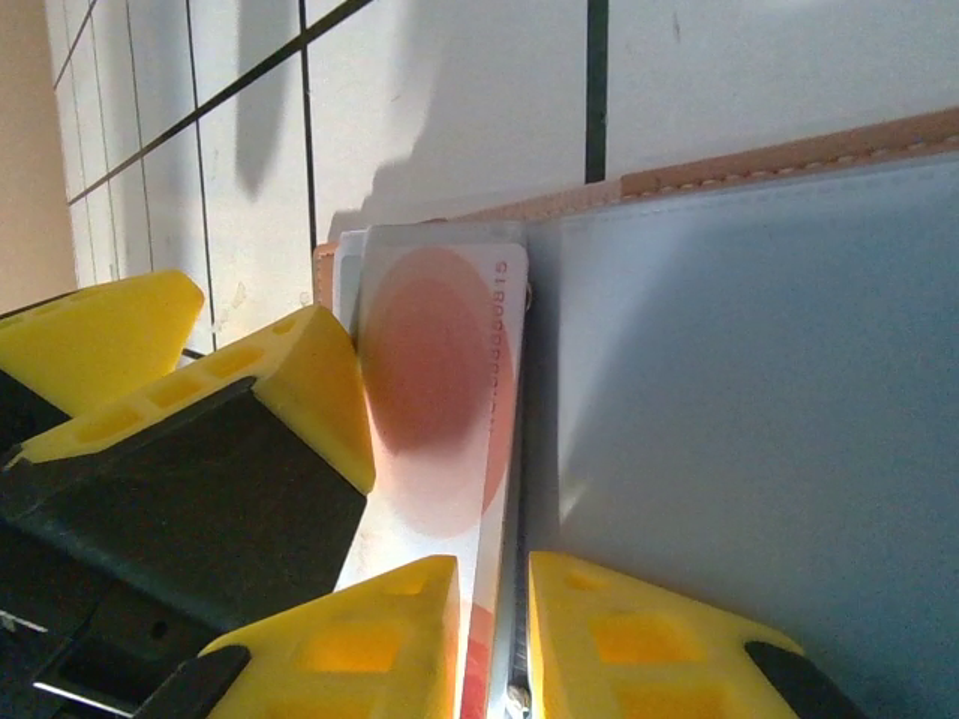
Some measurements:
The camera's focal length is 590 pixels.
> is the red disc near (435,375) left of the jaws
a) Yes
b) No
a) Yes
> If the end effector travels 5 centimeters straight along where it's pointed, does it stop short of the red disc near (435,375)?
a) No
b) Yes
a) No
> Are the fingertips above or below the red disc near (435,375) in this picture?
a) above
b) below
b) below
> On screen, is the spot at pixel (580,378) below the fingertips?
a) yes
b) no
b) no
